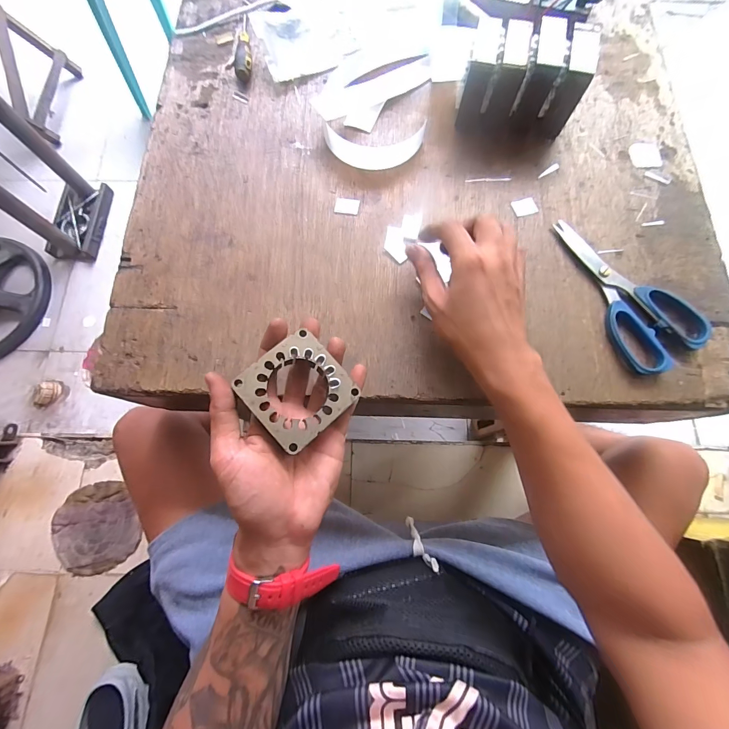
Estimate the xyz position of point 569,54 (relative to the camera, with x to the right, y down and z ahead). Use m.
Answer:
(0.206, -0.313, 0.358)

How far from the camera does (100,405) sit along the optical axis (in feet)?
3.30

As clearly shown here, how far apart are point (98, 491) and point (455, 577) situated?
0.80 metres

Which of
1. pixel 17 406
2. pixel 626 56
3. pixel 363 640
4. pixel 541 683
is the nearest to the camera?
pixel 363 640

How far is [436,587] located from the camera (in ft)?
1.26

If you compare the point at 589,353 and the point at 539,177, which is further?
the point at 539,177

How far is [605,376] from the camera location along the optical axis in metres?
0.35

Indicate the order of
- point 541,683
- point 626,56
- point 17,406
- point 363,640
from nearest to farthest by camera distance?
1. point 363,640
2. point 541,683
3. point 626,56
4. point 17,406

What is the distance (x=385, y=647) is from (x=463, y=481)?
49.9 centimetres

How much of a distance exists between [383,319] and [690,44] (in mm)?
2441

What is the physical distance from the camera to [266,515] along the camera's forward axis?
252 mm

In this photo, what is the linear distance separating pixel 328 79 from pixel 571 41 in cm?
27.3

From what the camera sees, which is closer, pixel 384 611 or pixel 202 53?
pixel 384 611

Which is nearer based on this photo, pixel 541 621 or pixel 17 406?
pixel 541 621

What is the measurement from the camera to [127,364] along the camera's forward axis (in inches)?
13.98

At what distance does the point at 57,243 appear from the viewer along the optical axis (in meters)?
1.04

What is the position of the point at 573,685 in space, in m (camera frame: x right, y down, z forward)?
(0.217, 0.332, 0.387)

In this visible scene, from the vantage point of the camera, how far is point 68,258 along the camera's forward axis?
1.08 meters

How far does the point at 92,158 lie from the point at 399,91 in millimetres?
1322

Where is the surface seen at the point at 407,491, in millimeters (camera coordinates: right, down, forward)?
(92, 272, 785)

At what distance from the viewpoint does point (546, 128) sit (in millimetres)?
416

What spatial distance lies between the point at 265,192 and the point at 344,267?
133 millimetres

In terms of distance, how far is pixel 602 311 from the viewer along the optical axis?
36.7 centimetres
